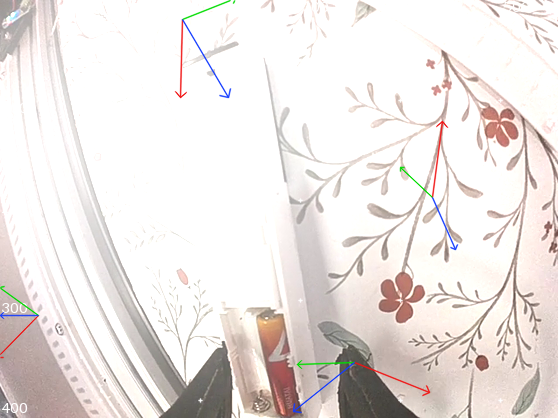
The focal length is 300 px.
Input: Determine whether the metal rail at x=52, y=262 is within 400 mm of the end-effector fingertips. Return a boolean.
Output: True
